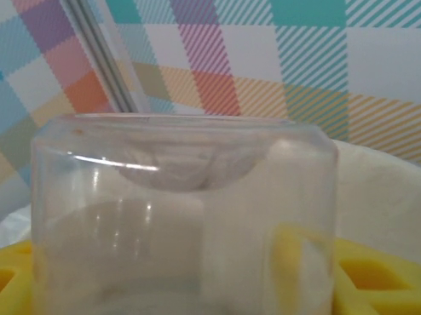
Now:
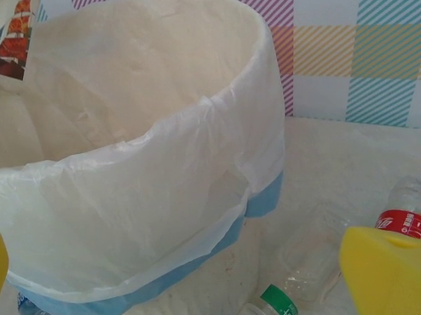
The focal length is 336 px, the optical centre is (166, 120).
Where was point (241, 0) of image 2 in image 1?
out of view
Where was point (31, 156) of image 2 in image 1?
out of view
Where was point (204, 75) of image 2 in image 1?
hidden
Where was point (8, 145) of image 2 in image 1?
out of view
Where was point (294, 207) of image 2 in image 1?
out of view
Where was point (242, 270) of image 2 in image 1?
out of view
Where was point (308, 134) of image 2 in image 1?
out of view
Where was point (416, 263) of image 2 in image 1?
on the gripper
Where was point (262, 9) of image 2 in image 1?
out of view
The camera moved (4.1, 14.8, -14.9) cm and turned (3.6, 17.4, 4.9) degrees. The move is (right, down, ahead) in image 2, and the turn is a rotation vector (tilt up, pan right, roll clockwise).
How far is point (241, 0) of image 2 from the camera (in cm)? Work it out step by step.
In image 1: out of view, so can't triangulate
Depth by eye ~ 53.8 cm
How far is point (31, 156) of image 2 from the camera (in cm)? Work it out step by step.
In image 1: out of view, so can't triangulate
Depth by eye ~ 35.1 cm
